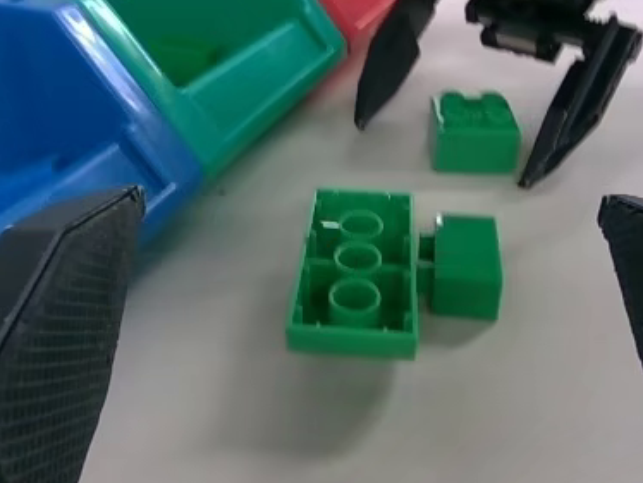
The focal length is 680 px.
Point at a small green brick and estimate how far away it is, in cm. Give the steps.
Location: (473, 129)
Opposite edges: (430, 132), (520, 132)
Size in the image = 520 − 430 = 90 px
Real size ≈ 3.4 cm
Depth = focal length × real size / size in the image = 680 × 3.4 / 90 = 25.7 cm
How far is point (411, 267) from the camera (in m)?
0.18
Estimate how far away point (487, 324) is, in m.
0.19
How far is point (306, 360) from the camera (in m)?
0.18
